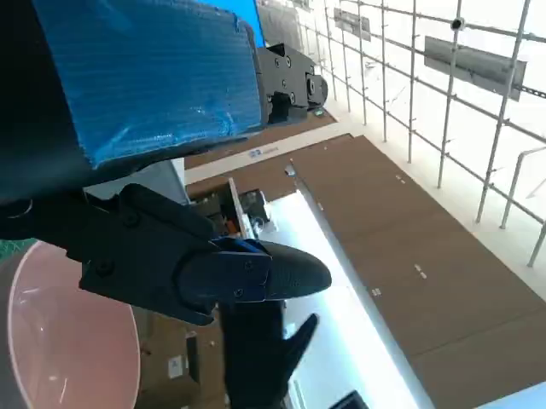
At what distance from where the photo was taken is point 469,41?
2.395 meters

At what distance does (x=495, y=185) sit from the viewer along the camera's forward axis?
2.636 m

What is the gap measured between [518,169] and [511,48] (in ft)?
2.700

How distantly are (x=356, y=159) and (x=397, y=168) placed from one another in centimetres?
42.1

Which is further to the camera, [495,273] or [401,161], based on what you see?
[401,161]

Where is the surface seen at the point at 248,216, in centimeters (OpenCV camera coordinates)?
(-21.7, 8.7, 314.2)

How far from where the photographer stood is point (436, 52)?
2.699m

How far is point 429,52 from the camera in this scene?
277.8 cm

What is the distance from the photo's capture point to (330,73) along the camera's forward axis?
4619 mm

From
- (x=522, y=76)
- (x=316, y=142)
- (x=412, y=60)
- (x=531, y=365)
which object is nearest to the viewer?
(x=531, y=365)

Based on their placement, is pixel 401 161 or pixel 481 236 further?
pixel 401 161

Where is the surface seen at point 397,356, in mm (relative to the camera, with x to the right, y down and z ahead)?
(709, 850, 1881)

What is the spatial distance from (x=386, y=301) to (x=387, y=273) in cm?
22.0

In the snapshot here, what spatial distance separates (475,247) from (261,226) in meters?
1.714

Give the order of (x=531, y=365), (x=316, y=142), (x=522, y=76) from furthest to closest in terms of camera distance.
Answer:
1. (x=316, y=142)
2. (x=522, y=76)
3. (x=531, y=365)

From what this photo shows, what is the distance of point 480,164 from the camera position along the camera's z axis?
2.694 meters

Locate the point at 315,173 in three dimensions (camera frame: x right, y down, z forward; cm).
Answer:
(42.4, -32.7, 328.6)

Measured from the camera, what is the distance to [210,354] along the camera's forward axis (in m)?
2.144

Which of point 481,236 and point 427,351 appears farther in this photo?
point 481,236

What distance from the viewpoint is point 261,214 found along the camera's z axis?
311.2cm

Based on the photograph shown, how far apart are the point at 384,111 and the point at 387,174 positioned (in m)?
1.025

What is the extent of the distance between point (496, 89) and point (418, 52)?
2.845 feet

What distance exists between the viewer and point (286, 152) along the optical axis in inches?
155.27
